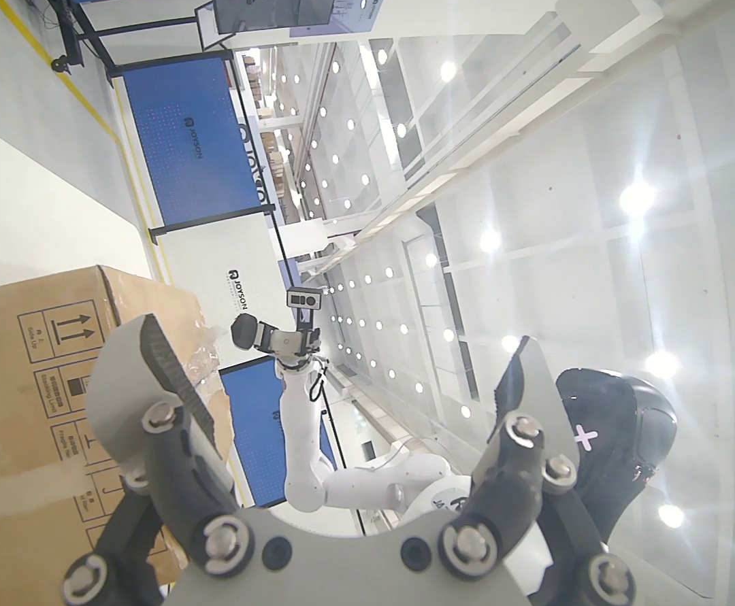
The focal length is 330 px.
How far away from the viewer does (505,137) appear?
13.340 ft

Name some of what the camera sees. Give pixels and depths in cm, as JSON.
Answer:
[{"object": "box", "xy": [23, 428], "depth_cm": 18.2}]

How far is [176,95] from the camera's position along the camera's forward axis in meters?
2.82

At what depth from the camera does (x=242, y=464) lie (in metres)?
2.87

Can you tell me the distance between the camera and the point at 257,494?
9.511 ft

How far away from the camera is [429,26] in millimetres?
2816

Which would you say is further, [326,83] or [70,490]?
[326,83]

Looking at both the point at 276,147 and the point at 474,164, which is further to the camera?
the point at 276,147

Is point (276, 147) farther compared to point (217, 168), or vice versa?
point (276, 147)

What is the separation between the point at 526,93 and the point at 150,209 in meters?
3.75

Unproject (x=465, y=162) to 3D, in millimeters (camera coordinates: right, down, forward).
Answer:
(1328, -1892, 4549)

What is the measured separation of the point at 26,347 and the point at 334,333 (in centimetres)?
786.9

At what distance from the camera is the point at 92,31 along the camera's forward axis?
2233 millimetres

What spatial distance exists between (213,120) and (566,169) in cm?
367.0

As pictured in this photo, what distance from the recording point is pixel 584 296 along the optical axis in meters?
3.83

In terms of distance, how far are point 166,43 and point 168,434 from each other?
395.1 centimetres

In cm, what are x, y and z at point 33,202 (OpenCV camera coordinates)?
(-42.9, -13.2, 38.1)

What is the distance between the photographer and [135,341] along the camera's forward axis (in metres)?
0.09
